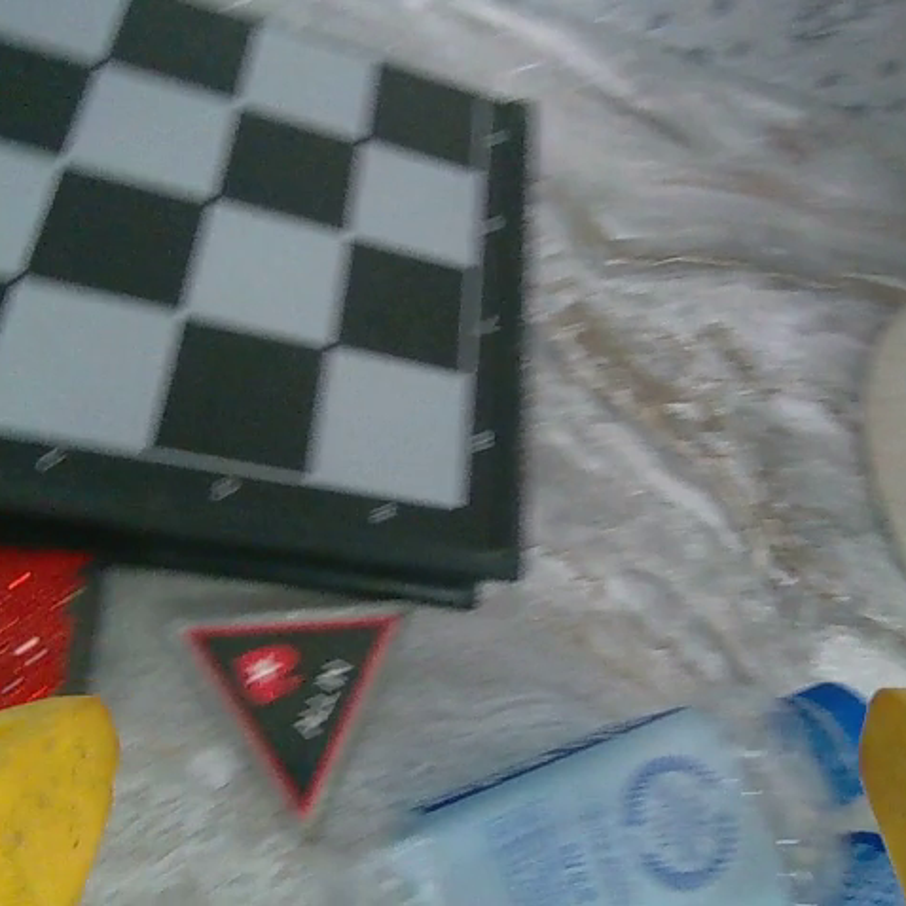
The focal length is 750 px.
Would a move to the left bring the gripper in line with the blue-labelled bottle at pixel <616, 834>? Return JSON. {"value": false}
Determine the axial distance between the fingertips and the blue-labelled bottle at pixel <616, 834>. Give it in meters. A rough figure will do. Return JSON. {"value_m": 0.04}
